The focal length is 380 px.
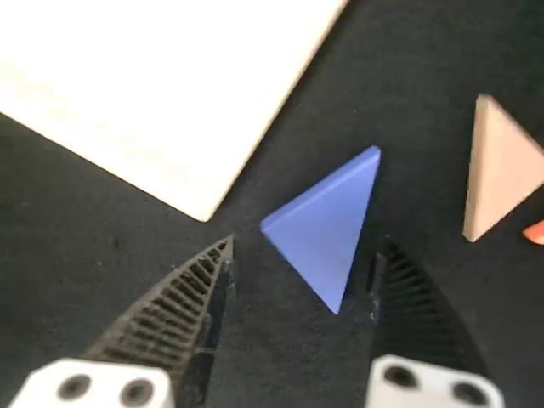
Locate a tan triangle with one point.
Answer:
(497,174)

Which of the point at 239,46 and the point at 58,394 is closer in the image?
the point at 58,394

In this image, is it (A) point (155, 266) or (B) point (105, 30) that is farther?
(A) point (155, 266)

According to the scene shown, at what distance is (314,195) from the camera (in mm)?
123

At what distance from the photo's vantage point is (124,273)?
0.483 ft

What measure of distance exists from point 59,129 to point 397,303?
0.376 ft

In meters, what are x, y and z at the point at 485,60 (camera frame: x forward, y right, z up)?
(0.115, 0.061, 0.043)

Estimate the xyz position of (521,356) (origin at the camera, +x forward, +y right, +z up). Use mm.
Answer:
(164, 103, -65)

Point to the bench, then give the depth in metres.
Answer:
[103,230], 0.140 metres

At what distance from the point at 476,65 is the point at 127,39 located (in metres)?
0.103

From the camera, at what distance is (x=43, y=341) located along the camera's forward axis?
160 mm

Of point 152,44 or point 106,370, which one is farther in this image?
point 152,44

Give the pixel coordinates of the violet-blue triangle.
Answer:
(327, 224)

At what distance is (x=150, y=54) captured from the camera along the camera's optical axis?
11.4cm

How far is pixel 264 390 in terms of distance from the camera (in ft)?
0.564

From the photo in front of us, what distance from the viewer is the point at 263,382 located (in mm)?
170

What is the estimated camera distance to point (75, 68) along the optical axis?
0.380 ft

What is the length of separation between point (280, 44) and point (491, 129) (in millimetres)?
70

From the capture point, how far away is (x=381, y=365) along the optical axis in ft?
0.256

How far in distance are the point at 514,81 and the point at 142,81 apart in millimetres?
113

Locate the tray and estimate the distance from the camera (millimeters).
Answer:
(171, 85), 117 millimeters
